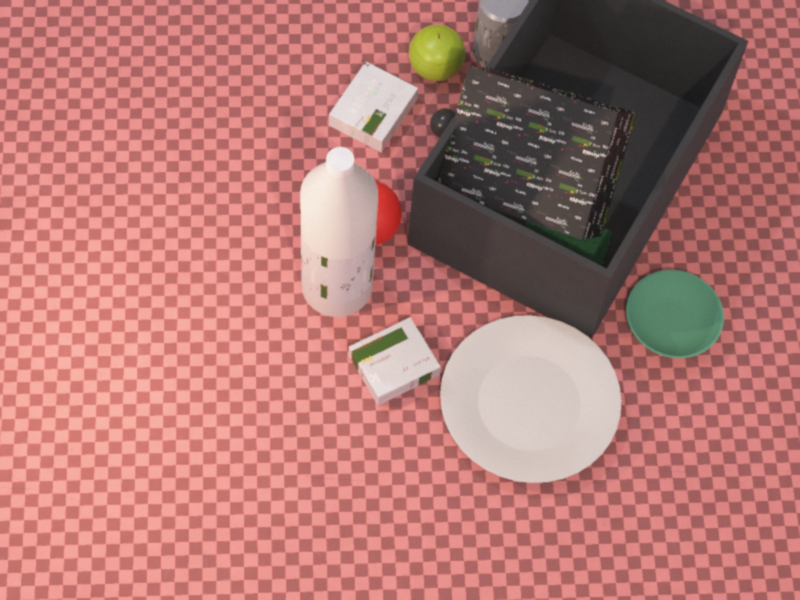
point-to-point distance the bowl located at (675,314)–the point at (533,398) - 21 cm
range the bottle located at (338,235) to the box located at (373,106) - 34 cm
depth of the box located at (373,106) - 245 cm
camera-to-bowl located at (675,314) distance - 237 cm
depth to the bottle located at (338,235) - 216 cm
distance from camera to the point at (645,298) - 237 cm
